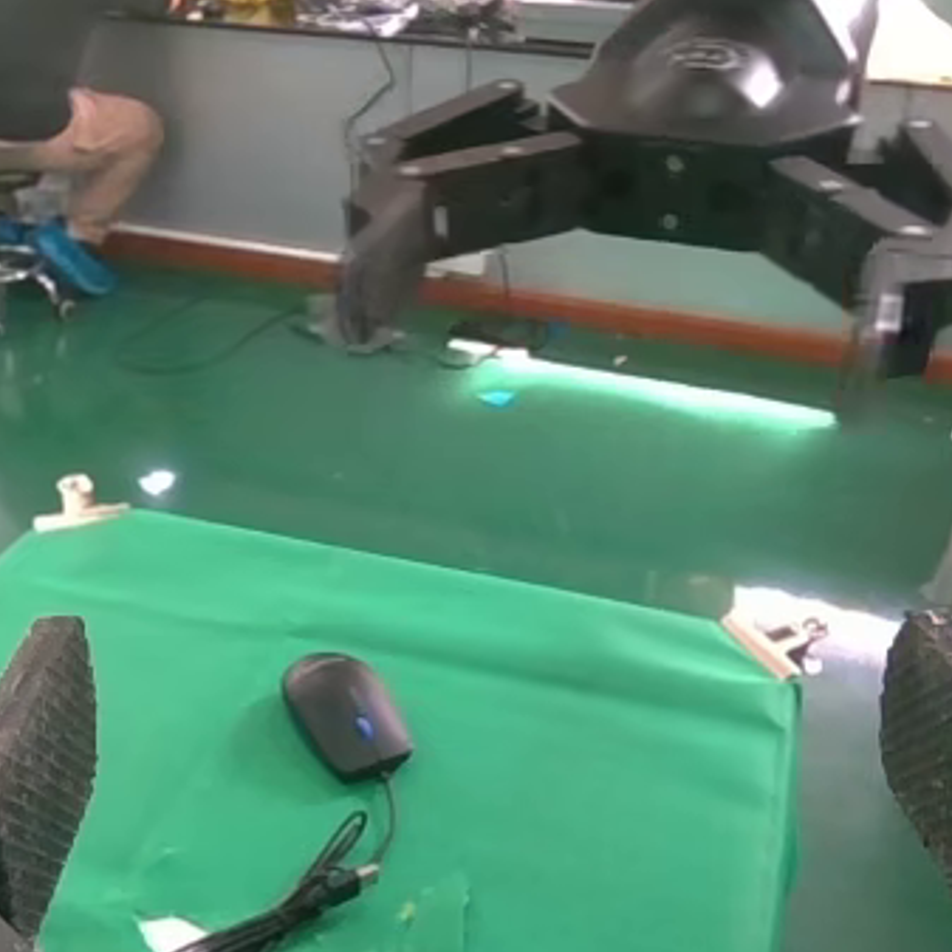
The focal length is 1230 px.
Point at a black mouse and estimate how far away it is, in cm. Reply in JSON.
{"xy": [334, 690], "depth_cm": 76.1}
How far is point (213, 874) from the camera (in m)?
0.67
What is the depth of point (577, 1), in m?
2.94
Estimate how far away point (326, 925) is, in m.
0.64
